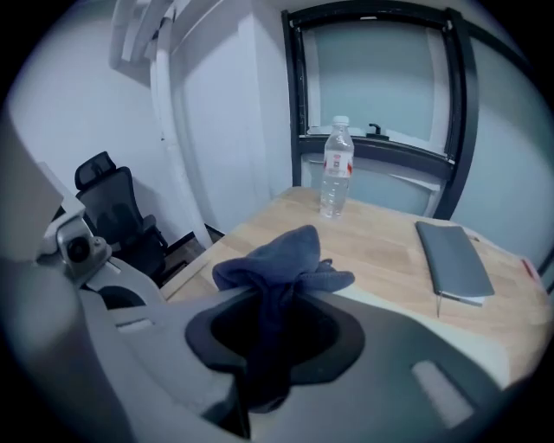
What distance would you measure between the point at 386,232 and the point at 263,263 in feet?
1.011

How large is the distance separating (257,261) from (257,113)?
2.040 feet

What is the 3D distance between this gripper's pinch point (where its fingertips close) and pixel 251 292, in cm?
2.3

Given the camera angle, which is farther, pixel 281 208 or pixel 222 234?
pixel 222 234

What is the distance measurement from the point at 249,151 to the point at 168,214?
3.606 ft

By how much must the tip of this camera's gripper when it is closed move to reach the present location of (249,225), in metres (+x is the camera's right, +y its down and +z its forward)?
(-0.062, -0.042, 0.215)

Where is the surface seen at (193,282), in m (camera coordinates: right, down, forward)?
(-0.145, 0.107, 0.192)

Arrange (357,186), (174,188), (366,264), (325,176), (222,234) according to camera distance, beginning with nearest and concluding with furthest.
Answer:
1. (366,264)
2. (325,176)
3. (357,186)
4. (174,188)
5. (222,234)

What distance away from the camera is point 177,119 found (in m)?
0.773

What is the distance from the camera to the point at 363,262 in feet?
0.658

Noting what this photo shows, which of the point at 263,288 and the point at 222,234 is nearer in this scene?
the point at 263,288

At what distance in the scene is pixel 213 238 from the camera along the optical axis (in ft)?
4.533

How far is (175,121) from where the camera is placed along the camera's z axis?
2.540 ft

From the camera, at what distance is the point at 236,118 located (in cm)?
54.7

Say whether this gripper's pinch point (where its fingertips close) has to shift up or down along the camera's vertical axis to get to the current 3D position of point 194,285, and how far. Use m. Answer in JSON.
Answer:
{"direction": "down", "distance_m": 0.056}

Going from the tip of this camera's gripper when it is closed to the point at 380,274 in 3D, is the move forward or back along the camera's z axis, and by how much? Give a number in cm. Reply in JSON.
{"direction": "forward", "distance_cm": 6.8}

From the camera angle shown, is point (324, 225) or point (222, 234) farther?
point (222, 234)

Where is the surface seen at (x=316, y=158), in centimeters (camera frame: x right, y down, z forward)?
(24.5, -39.2, 76.0)

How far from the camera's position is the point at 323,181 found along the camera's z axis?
0.929 ft

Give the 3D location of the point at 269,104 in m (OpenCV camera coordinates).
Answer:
(-0.035, -0.535, 0.481)

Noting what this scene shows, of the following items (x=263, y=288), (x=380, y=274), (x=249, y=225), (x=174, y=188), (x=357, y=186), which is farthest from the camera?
(x=174, y=188)

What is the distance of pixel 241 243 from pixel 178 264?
109.4 cm

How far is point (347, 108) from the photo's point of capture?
1.740 feet

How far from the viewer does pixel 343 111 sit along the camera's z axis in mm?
550

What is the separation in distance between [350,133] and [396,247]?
0.673 meters

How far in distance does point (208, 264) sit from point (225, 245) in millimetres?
55

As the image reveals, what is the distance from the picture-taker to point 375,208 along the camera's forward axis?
13.37 inches
